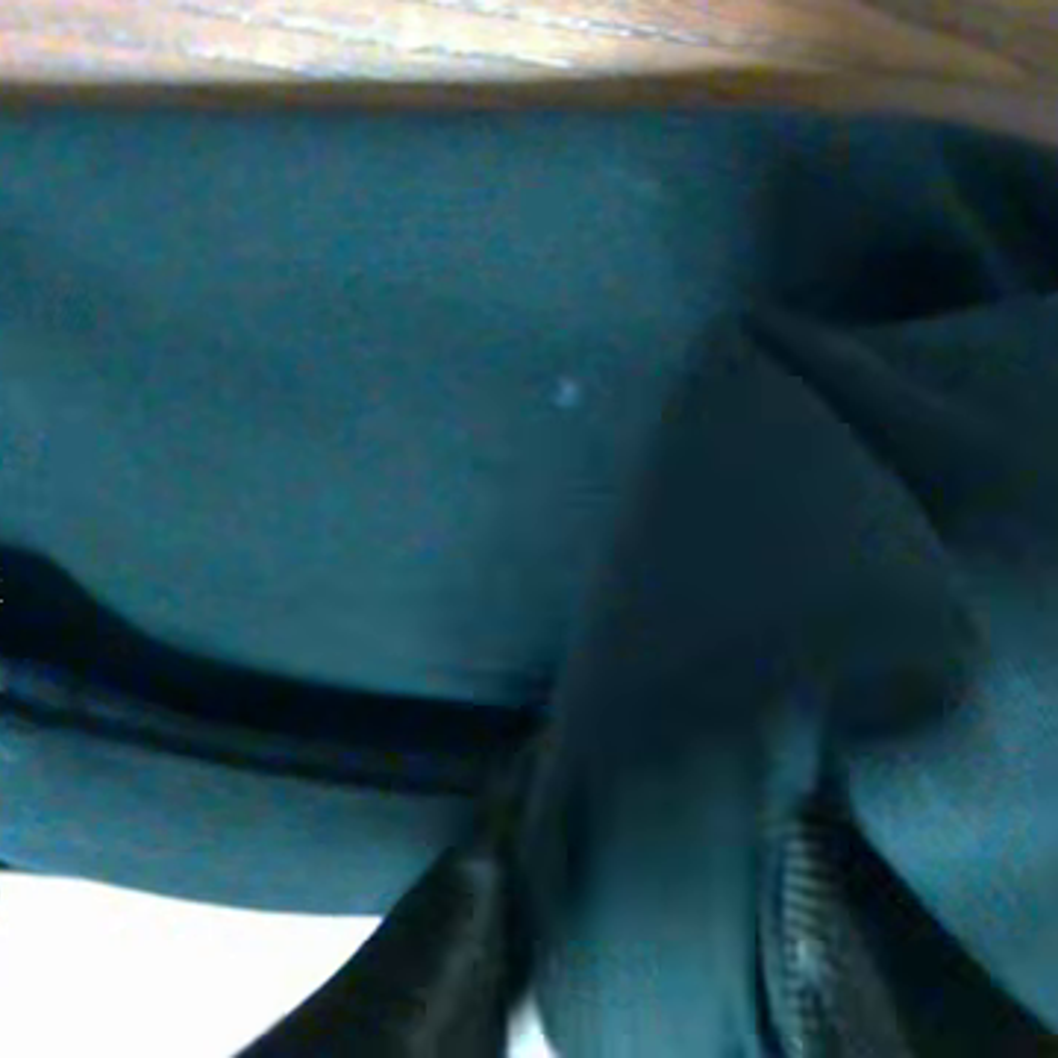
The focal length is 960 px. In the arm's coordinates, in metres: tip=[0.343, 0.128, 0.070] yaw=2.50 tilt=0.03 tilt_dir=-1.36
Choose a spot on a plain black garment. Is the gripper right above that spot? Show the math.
Plain black garment: pixel (163, 415)
Spot straight below the gripper: (665, 552)
Error right in the image ≈ -0.082 m
Error up in the image ≈ 0.023 m
Image right, in the arm's axes = (cos(yaw), sin(yaw)) = (cos(2.50), sin(2.50)) = (-0.801, 0.598)
Image up, in the arm's axes = (-sin(yaw), cos(yaw)) = (-0.598, -0.801)
Move = error right × image right + error up × image up = -0.082 × (-0.801, 0.598) + 0.023 × (-0.598, -0.801) = (0.052, -0.067) m
New position = tip + move = (0.343, 0.128) + (0.052, -0.067) = (0.395, 0.061) m
Distance to move = √(0.052² + (-0.067)²) = 0.085 m
Lined up (within 0.02 m)? 0.085 ≥ 0.02, so no
